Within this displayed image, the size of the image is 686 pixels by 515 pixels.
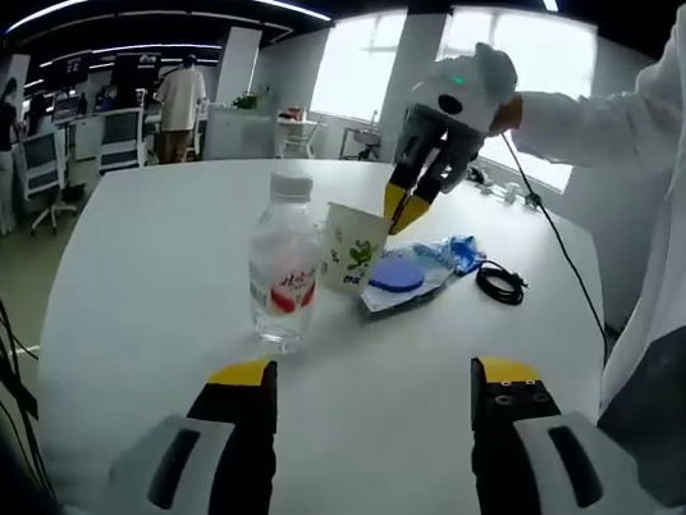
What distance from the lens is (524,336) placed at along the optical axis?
0.331 m

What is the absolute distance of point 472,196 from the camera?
114.8 cm

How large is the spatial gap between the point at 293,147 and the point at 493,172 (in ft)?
7.353

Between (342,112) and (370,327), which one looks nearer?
(370,327)

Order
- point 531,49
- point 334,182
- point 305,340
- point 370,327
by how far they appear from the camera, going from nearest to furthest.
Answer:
1. point 305,340
2. point 370,327
3. point 334,182
4. point 531,49

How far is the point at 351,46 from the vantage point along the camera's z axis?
10.780ft

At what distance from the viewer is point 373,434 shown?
0.645ft

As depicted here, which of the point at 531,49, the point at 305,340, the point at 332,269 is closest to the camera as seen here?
the point at 332,269

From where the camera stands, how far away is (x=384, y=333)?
312 millimetres

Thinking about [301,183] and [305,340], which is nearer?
[301,183]

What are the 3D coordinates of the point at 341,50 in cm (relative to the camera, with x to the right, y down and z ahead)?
(-13.6, -334.5, 345.7)

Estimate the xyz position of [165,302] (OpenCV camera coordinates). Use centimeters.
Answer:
(-21.9, 5.8, 27.6)

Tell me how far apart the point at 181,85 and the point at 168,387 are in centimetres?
264.9

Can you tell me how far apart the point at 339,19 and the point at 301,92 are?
1.592 meters

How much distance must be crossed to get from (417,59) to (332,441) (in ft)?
11.422

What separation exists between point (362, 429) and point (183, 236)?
1.312 ft

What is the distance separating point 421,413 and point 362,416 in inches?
2.27

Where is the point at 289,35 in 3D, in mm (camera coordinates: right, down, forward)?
(-1349, -4810, 4363)

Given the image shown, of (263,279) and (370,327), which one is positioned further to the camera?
(370,327)

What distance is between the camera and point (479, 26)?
1.826 metres

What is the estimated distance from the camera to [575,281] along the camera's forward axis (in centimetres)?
53.8

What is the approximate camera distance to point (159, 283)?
0.981 feet

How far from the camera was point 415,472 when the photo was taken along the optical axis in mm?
165
